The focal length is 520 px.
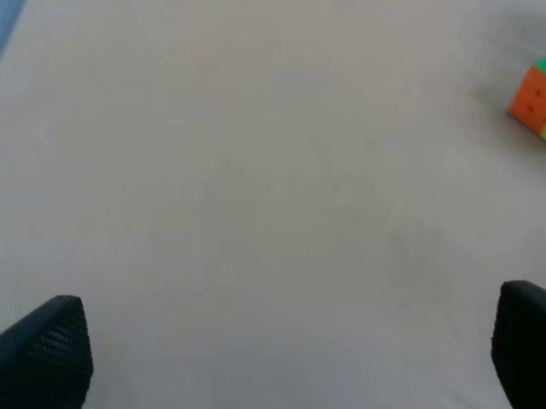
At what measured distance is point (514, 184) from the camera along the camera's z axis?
1.428 feet

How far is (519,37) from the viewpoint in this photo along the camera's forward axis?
0.535 m

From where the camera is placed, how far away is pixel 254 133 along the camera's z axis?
1.503 ft

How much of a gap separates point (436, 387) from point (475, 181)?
7.01 inches

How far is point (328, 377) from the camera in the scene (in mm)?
346

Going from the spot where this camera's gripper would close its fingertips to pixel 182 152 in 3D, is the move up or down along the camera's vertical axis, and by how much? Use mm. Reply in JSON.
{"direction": "up", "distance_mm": 73}

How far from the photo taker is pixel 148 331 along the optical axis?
35.9 centimetres

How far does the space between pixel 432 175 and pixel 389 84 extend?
0.355 ft

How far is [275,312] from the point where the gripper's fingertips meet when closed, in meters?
0.254

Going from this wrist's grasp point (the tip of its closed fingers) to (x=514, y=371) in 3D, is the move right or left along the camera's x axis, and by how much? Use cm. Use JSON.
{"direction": "right", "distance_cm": 4.7}

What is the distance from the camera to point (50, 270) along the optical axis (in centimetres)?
38.1

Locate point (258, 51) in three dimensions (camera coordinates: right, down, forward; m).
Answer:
(-0.017, -0.153, 0.516)

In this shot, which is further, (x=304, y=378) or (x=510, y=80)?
(x=510, y=80)

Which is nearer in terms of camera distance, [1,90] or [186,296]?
[186,296]

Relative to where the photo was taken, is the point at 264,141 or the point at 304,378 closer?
the point at 304,378

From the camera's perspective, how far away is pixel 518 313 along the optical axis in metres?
0.109

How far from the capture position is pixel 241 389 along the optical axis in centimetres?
34.0

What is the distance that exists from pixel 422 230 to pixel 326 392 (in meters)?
0.148

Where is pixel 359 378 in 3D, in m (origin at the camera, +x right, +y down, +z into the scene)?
(0.056, 0.115, 0.346)

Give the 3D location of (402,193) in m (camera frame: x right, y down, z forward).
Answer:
(0.104, -0.010, 0.428)

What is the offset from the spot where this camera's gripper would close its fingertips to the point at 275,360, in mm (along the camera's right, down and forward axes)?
(-3, 77, 231)

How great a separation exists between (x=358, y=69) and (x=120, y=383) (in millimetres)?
348

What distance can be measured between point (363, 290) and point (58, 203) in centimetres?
24.6

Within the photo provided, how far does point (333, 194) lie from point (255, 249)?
81 mm

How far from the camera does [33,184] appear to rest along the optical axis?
0.422 m
